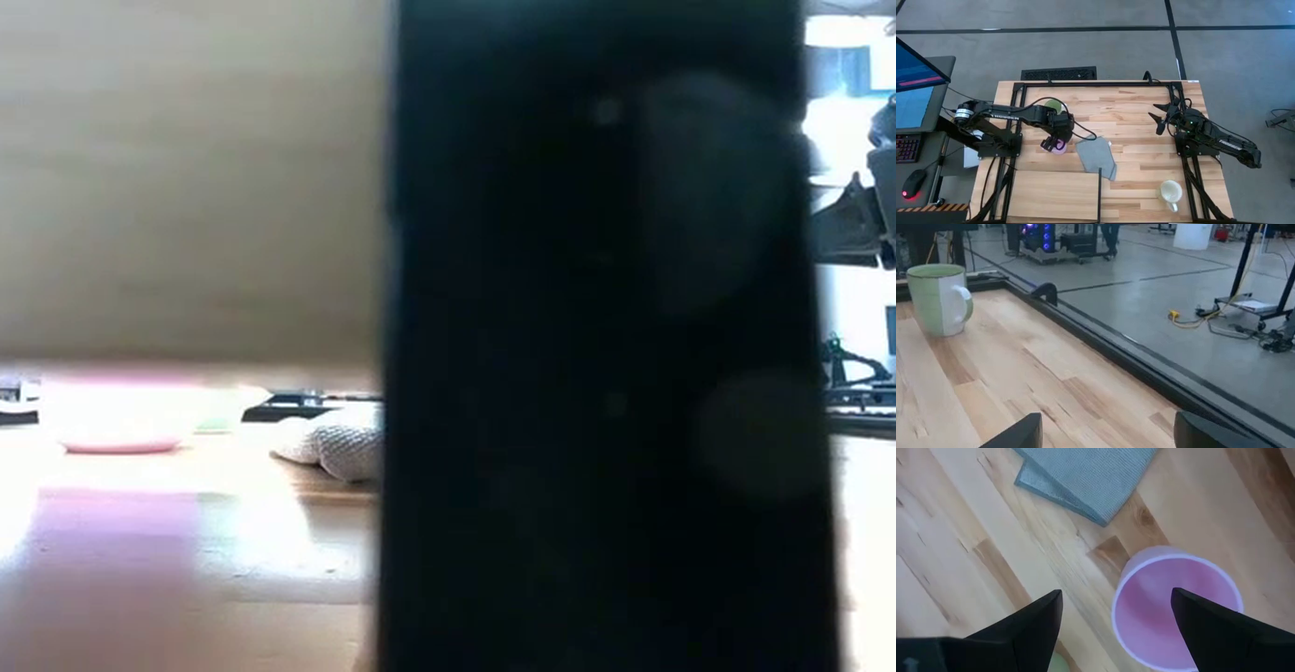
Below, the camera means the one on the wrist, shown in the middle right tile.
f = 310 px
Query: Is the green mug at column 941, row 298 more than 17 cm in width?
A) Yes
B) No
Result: B
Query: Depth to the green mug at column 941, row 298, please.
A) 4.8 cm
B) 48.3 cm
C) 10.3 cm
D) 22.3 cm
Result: B
